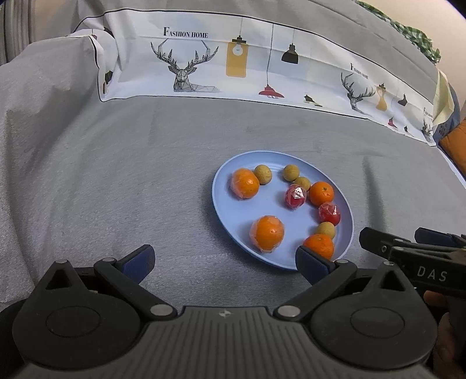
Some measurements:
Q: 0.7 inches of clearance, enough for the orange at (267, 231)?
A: no
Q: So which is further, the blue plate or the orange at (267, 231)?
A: the blue plate
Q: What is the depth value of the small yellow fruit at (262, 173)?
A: 12.0 inches
